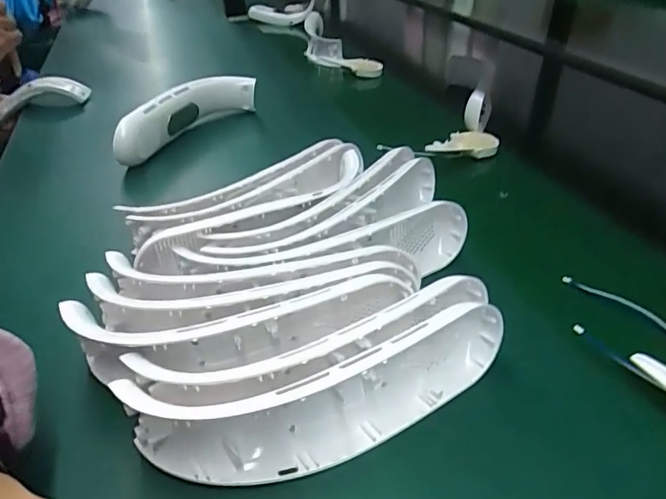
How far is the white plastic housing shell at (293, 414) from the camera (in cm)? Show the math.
Edges: (134, 439), (496, 357)
Physical size ≈ 18.6 cm
Apparent size = sqrt((496 - 134)^2 + (439 - 357)^2) = 371 px
Focal length ≈ 510 px
Depth = focal length * physical size / apparent size = 510 * 18.6 / 371 = 25.6 cm
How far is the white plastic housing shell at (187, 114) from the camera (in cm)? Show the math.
Edges: (112, 147), (256, 80)
Physical size ≈ 18.5 cm
Apparent size = sqrt((256 - 112)^2 + (147 - 80)^2) = 159 px
Depth = focal length * physical size / apparent size = 510 * 18.5 / 159 = 59.3 cm
